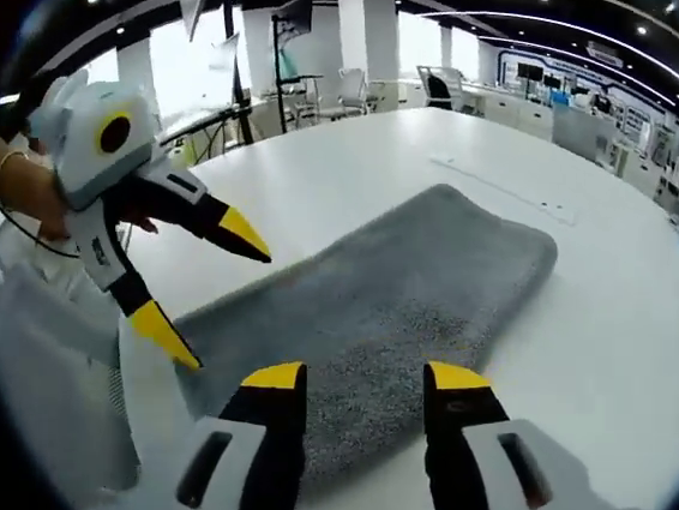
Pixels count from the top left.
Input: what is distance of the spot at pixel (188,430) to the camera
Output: about 0.13 m
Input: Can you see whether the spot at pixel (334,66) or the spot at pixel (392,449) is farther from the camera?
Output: the spot at pixel (334,66)
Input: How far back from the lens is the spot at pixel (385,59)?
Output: about 3.44 m
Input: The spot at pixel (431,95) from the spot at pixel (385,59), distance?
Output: about 2.37 m
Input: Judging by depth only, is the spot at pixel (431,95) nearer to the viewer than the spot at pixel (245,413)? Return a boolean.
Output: false
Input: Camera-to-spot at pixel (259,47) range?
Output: about 3.44 m
